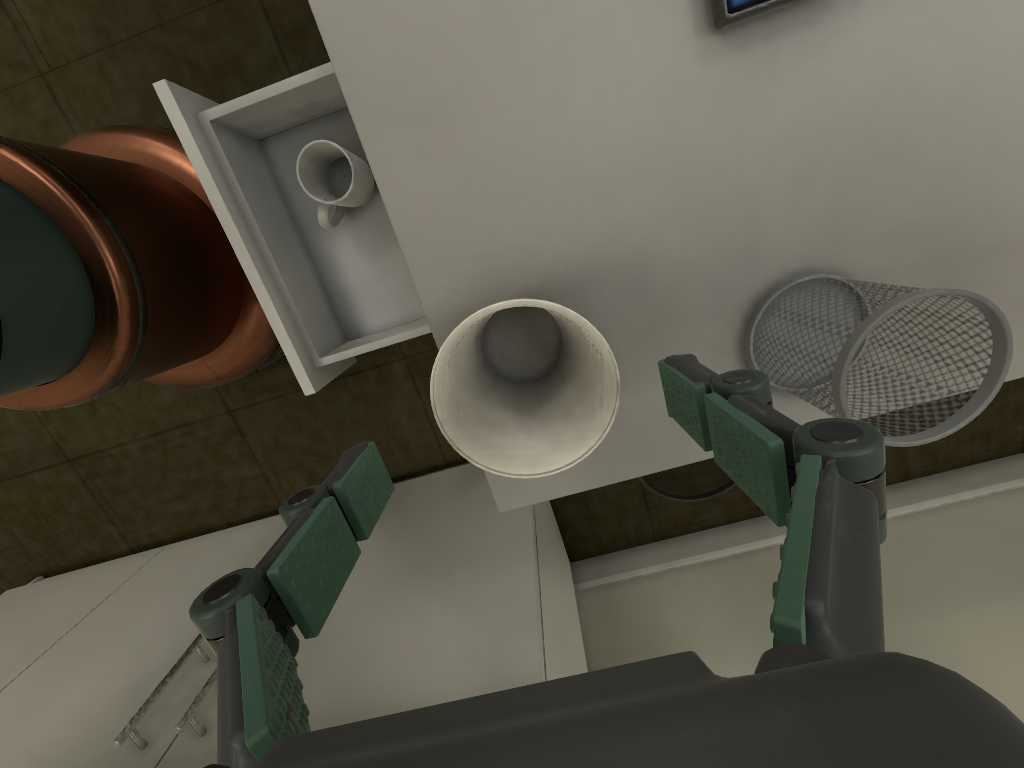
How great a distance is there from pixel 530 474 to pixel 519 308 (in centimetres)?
12.6

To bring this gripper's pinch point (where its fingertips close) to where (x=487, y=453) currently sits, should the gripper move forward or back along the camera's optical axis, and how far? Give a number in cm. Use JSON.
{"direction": "forward", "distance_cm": 5.5}

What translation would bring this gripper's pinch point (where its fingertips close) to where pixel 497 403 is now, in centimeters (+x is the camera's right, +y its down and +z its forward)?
(-1.2, -0.8, 10.7)

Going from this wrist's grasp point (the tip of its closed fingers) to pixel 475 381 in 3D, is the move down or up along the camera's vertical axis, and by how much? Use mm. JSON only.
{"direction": "up", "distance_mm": 22}

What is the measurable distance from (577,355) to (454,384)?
0.08m

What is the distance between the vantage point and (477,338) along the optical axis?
0.945 feet

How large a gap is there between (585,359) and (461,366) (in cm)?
7.2

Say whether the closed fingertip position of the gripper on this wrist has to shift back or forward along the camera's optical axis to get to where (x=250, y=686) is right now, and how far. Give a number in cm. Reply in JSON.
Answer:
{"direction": "back", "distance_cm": 9.2}

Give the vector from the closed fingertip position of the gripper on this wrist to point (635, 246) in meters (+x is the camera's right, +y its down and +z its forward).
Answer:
(0.080, -0.113, 0.119)

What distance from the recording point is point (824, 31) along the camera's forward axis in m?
0.25

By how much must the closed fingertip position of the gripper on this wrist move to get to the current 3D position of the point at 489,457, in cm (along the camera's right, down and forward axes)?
(-1.5, 1.7, 5.3)

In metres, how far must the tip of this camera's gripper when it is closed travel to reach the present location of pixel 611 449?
0.19

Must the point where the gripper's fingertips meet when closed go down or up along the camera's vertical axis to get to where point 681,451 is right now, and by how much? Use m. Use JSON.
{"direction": "down", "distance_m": 0.032}

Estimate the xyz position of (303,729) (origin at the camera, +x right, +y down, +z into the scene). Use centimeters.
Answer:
(-4.0, 6.7, 8.4)

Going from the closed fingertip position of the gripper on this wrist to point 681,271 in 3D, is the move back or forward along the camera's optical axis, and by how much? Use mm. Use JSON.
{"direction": "forward", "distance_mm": 124}

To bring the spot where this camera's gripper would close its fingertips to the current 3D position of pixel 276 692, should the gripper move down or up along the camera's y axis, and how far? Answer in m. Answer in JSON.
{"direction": "down", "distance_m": 0.036}

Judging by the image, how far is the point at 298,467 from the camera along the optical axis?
3.918 ft

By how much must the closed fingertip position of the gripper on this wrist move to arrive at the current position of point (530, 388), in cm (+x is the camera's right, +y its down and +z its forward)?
(1.0, -1.8, 13.4)

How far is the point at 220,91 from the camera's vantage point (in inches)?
35.82

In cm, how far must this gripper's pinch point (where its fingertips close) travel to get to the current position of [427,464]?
106.5
